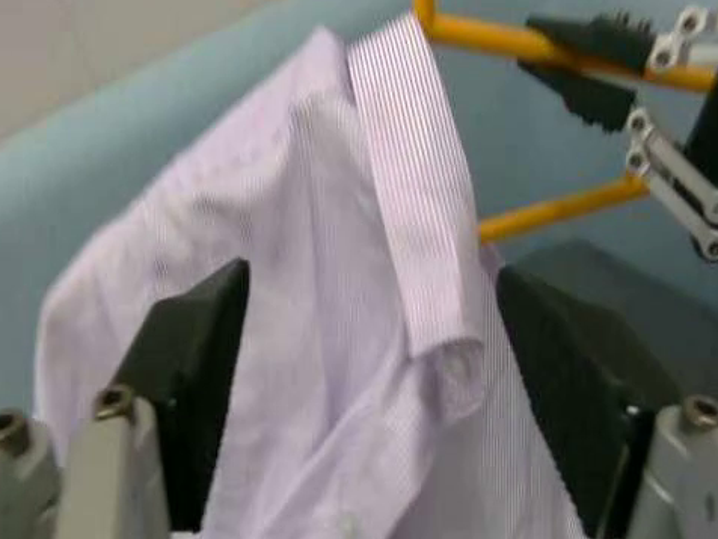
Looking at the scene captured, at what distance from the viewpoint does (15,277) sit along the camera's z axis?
48.1 cm

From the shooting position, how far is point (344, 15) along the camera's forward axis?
0.587 metres

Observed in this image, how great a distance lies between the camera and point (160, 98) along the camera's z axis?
0.531 metres

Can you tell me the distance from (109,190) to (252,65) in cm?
18.8

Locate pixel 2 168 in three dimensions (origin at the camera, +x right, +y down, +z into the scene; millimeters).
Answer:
(-374, -80, 492)

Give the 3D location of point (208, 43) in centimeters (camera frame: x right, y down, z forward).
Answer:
(-17.5, -19.6, 56.6)

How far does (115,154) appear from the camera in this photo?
1.669 ft

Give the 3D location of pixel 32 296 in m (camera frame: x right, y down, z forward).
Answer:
(-0.345, 0.021, 0.493)

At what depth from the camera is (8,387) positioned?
0.502 meters

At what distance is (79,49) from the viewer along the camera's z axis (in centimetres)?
53.6

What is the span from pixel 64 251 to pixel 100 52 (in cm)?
17.8

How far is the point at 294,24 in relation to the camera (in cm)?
58.0

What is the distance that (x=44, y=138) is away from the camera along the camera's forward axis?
1.667 feet

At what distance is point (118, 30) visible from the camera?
545mm
